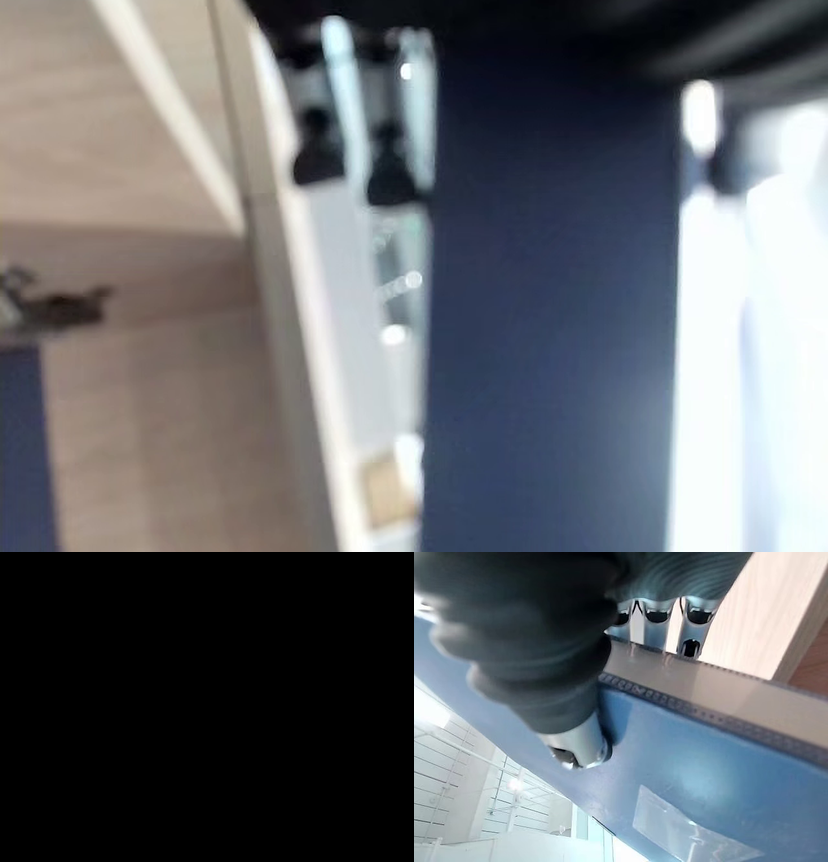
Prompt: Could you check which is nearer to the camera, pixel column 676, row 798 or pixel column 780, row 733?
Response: pixel column 780, row 733

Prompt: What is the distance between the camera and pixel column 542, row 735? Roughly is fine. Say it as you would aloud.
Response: eighty-four millimetres

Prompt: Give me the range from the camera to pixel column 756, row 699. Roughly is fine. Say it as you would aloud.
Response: seventy-seven millimetres

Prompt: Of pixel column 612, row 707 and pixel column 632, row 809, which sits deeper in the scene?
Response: pixel column 632, row 809

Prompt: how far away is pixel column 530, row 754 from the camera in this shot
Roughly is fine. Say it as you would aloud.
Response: two hundred fourteen millimetres

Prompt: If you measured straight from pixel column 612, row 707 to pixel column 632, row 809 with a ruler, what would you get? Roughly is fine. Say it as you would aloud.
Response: one hundred fifteen millimetres

